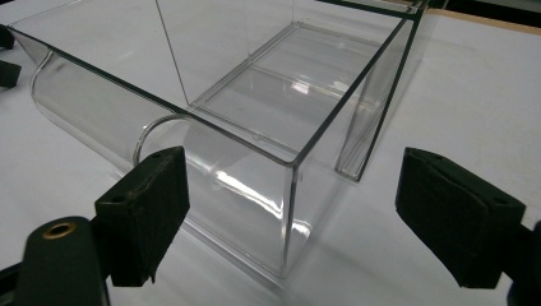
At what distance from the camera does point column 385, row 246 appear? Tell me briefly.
Maybe 160 millimeters.
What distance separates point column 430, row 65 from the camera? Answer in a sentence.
I'd estimate 278 millimeters.
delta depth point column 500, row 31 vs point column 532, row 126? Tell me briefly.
Roughly 103 millimeters farther from the camera.
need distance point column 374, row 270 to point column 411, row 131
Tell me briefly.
Best guess: 119 millimeters.
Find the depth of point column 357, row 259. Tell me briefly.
Looks like 156 millimeters.
